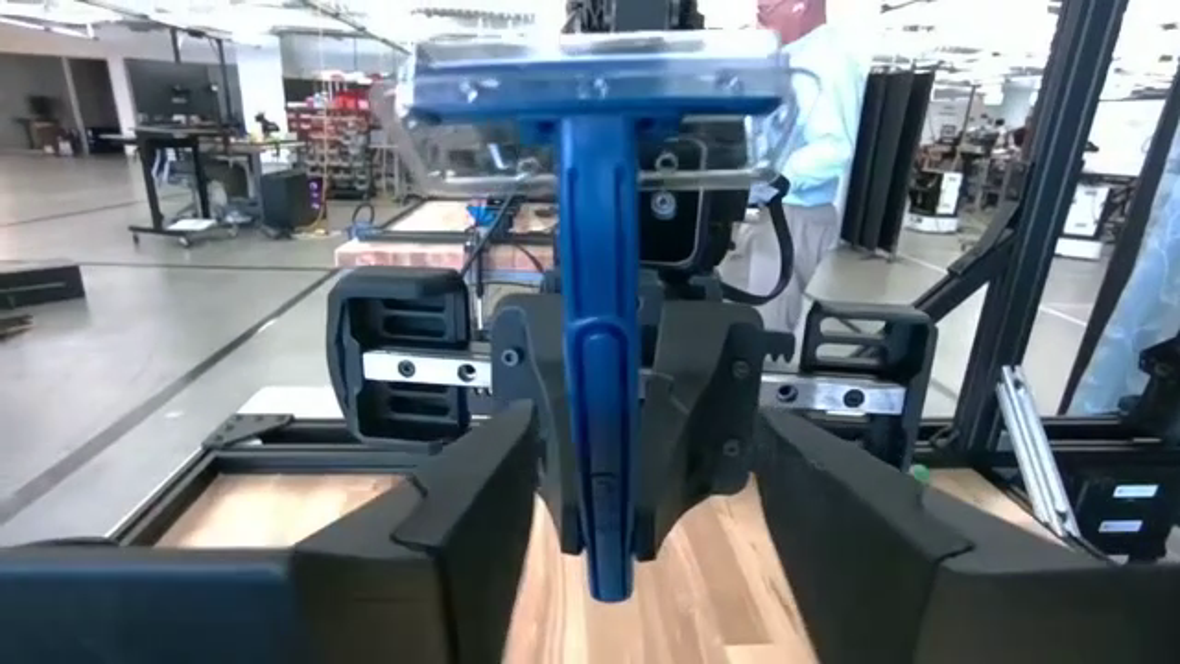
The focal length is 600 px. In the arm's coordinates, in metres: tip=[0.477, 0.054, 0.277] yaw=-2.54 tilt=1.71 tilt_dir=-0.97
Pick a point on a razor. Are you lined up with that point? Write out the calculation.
Razor: at (594, 369)
Going straight down, the gripper lands at: (645, 526)
Error right in the picture: about -0.011 m
Error up in the picture: about -0.021 m, ignoring height (the point only appears above the landing spot because of the viewpoint)
Picture right, in the arm's axes = (cos(yaw), sin(yaw)) = (cos(-2.54), sin(-2.54)) = (-0.824, -0.566)
Picture up, in the arm's axes = (-sin(yaw), cos(yaw)) = (0.566, -0.824)
Move = error right * picture right + error up * picture up = -0.011 * (-0.824, -0.566) + (-0.021) * (0.566, -0.824) = (-0.003, 0.024) m
Goal = tip + move = (0.477, 0.054) + (-0.003, 0.024) = (0.474, 0.078) m
Length of the move = sqrt((-0.003)^2 + 0.024^2) = 0.024 m
Lined up (within 0.02 m)? 0.024 >= 0.02, so no
